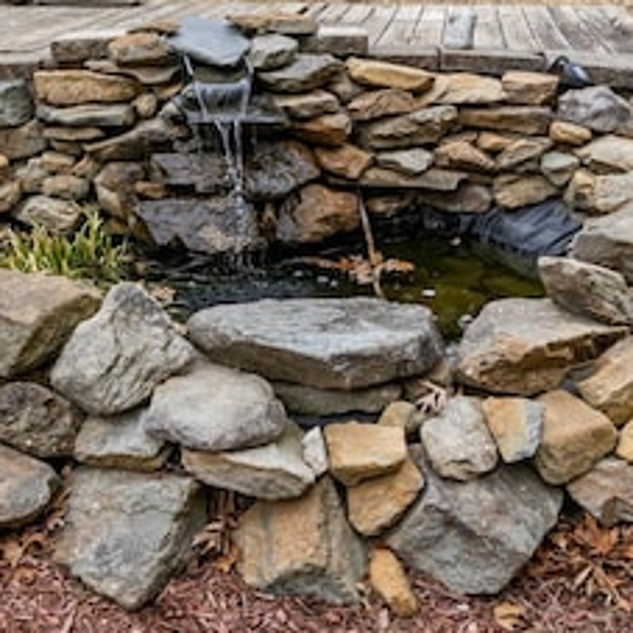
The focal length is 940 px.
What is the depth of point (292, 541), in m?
1.858
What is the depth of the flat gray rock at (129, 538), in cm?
188.3
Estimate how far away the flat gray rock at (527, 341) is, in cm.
208.2
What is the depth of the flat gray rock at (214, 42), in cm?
345.1
